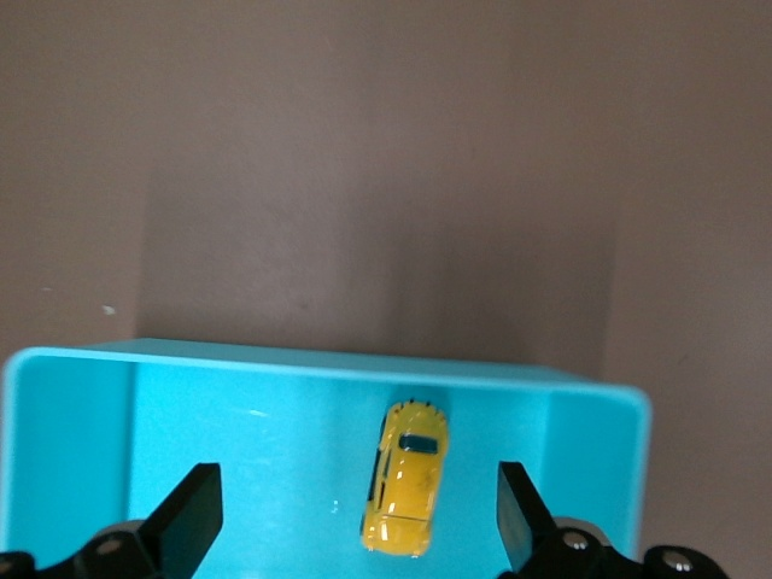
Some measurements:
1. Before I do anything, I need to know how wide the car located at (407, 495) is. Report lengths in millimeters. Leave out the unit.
42
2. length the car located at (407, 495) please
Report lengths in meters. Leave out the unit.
0.094
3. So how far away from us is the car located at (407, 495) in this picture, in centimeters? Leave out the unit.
28.4
